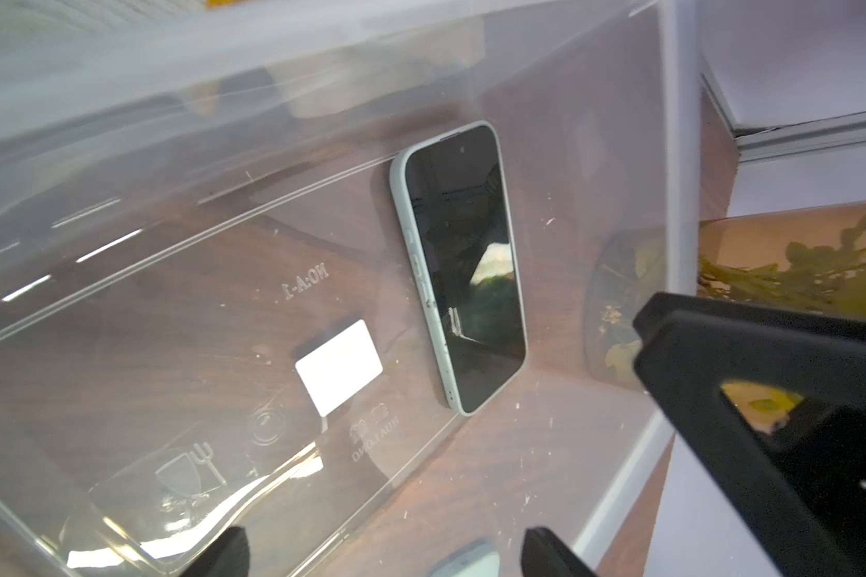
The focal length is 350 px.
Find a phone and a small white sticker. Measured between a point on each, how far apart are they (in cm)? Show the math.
Phone: at (445, 176), depth ≈ 18.8 cm
Small white sticker: at (341, 366), depth ≈ 17.8 cm
Gap across the image ≈ 11.0 cm
Depth gap = 18.8 − 17.8 = 1.0 cm
Distance = √(gap across the image² + depth gap²) = √(11.0² + 1.0²) = 11.0 cm
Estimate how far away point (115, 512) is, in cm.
13.0
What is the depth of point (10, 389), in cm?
10.8
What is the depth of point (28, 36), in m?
0.093
